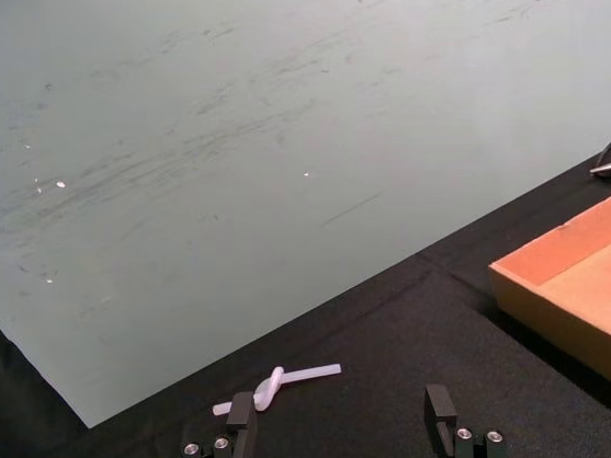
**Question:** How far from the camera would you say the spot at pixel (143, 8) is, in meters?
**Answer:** 0.573 m from the camera.

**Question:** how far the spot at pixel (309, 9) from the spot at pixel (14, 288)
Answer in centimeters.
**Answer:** Somewhere around 58.0 cm.

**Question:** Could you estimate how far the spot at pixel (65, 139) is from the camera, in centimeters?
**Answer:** Around 58.6 cm.

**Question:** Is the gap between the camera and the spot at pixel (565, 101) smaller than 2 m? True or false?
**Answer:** True

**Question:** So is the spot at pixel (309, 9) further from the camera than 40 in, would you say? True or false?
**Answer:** False

